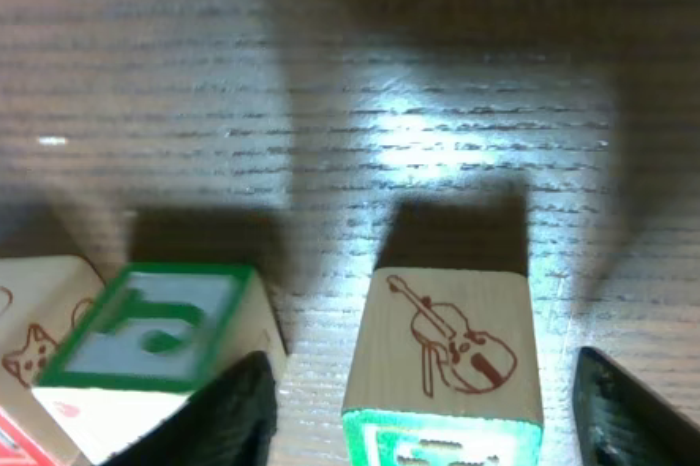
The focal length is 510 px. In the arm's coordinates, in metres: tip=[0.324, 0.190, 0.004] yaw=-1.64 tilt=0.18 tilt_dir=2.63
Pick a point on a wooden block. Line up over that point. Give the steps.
Wooden block: at (182, 318)
Where the gripper would land: (412, 394)
Offset right in the picture ≈ -0.041 m
Offset up in the picture ≈ 0.015 m
Picture right, in the arm's axes = (cos(yaw), sin(yaw)) = (cos(-1.64), sin(-1.64)) = (-0.069, -0.998)
Picture up, in the arm's axes = (-sin(yaw), cos(yaw)) = (0.998, -0.069)
Move = offset right · picture right + offset up · picture up = -0.041 · (-0.069, -0.998) + 0.015 · (0.998, -0.069) = (0.018, 0.040) m
Target = tip + move = (0.324, 0.190) + (0.018, 0.040) = (0.342, 0.230) m
Distance to move = √(0.018² + 0.040²) = 0.044 m
Lined up to begin with (within 0.02 m)? 0.044 ≥ 0.02, so no
